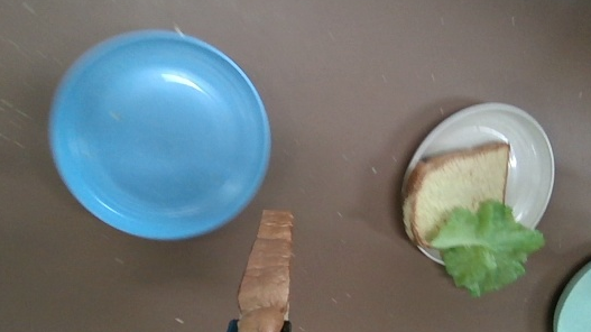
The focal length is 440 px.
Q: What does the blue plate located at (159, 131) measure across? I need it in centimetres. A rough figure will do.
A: roughly 20 cm
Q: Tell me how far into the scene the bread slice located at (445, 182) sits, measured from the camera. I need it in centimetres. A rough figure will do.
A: roughly 48 cm
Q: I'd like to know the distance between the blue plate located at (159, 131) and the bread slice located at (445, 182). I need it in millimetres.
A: roughly 308 mm
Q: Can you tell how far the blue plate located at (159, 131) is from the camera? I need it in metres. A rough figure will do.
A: roughly 0.43 m
